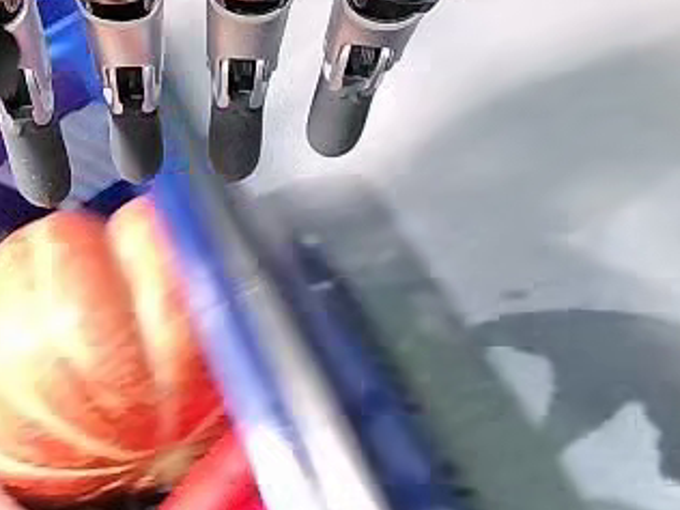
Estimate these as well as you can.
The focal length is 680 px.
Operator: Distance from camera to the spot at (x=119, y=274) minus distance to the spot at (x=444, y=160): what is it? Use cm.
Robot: -32.2 cm.
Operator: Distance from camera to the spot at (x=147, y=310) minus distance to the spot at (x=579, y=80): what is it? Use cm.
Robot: -29.8 cm.
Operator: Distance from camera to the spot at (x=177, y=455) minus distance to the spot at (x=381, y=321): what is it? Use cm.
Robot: -26.4 cm.
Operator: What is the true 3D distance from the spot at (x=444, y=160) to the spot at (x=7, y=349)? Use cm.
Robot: 43.4 cm.
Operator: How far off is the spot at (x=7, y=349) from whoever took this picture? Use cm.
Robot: 31.6 cm.
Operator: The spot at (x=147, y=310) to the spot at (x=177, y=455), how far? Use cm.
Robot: 9.6 cm.
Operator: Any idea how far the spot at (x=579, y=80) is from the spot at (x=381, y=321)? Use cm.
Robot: 24.3 cm.
